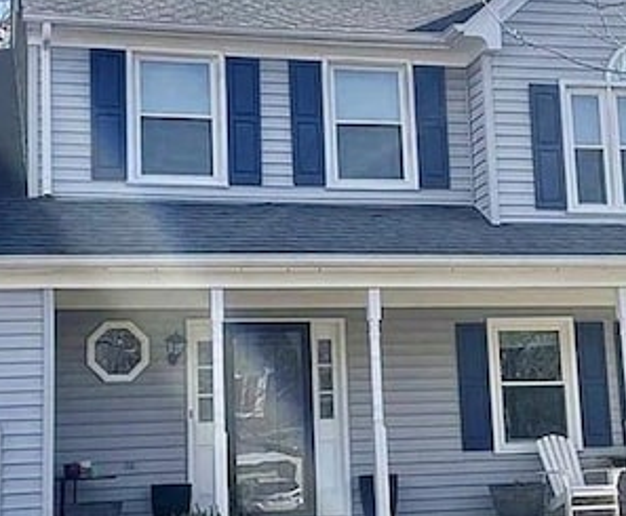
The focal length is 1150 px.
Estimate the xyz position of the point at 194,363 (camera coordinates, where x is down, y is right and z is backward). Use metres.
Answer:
(1.04, -1.17, -11.41)

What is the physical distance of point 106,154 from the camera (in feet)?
36.4

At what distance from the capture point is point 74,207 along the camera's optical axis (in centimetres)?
1068

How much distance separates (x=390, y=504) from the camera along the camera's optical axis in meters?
11.2

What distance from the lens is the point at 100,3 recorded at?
37.8 ft

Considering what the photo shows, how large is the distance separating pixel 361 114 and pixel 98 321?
137 inches

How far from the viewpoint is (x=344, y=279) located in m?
10.3

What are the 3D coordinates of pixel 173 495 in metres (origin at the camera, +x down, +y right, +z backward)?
(2.22, -1.30, -10.77)

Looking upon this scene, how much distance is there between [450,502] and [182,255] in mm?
3971

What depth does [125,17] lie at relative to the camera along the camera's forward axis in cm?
1126

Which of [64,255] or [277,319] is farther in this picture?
[277,319]

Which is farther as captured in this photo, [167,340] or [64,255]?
[167,340]

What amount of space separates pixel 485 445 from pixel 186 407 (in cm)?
309

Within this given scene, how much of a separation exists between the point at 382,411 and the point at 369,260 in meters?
1.50

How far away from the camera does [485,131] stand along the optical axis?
11991 millimetres

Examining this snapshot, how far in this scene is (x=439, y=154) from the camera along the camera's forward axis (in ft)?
40.0

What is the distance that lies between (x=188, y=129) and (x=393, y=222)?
7.35 ft

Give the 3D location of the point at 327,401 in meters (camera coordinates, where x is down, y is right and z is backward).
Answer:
(1.45, 0.15, -11.75)

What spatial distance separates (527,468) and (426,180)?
315cm

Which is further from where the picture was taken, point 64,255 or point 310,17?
point 310,17

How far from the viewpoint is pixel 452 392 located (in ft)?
39.1
